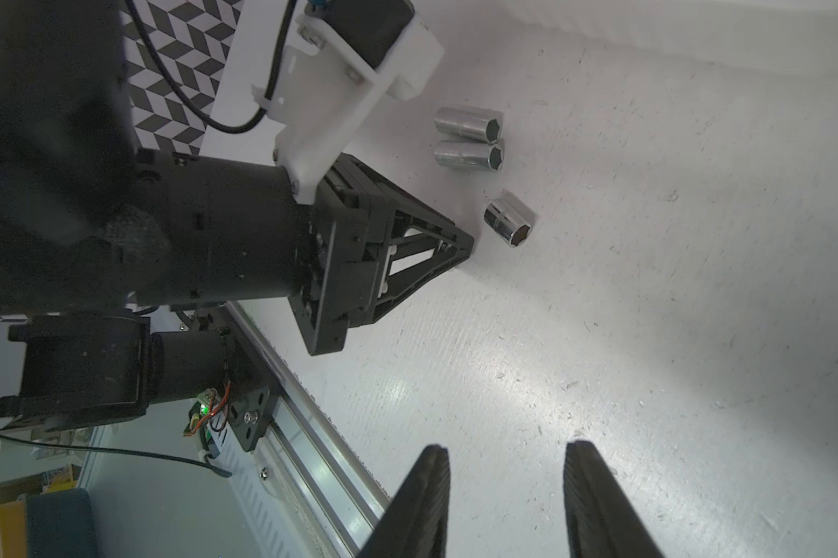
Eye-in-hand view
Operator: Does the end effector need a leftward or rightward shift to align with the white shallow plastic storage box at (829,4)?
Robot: Right
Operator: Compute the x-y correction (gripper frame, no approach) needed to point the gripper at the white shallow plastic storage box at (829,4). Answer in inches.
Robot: 3.7 in to the right, then 3.9 in up
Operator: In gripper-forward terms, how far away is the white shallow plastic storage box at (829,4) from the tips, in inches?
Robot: 2.3 in
